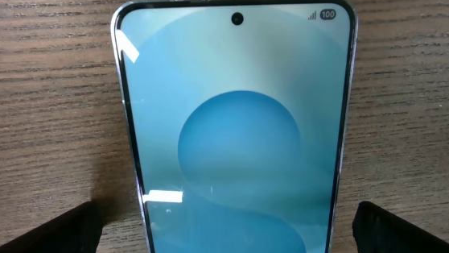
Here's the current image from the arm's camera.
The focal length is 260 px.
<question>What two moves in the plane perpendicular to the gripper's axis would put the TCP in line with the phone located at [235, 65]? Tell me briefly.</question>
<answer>Shift 0.3 cm right and 5.2 cm up.</answer>
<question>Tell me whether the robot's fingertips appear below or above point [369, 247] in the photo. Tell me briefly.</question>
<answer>In the photo, the robot's fingertips are above point [369, 247].</answer>
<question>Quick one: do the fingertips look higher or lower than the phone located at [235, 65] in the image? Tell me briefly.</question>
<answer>In the image, the fingertips appear lower than the phone located at [235, 65].</answer>
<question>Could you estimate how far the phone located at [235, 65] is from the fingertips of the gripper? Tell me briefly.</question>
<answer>It measures 5.3 cm.</answer>
